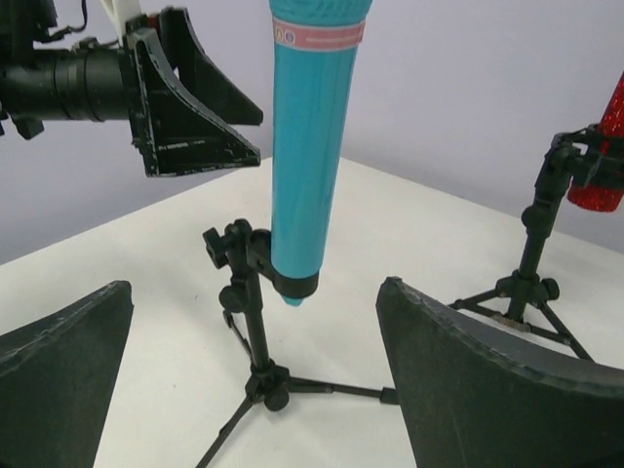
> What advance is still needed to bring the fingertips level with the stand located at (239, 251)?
9.3cm
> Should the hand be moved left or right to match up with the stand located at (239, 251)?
Left
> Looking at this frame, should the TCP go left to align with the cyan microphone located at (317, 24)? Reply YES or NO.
NO
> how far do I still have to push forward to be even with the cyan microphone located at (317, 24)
7.8cm
